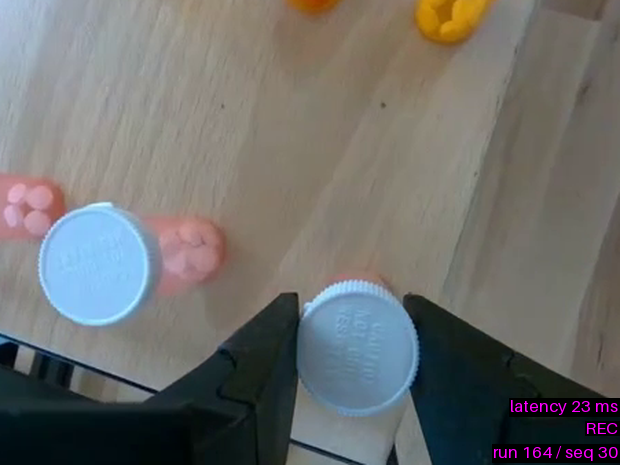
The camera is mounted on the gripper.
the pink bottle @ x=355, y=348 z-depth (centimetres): 9.0
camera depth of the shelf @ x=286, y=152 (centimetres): 15.1
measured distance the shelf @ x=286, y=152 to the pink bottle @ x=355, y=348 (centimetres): 8.1
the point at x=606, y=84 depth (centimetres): 27.3
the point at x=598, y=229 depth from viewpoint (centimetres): 27.6
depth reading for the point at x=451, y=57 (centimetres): 14.3
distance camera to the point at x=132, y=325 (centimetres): 16.1
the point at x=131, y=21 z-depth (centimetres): 15.6
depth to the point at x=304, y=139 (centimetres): 15.0
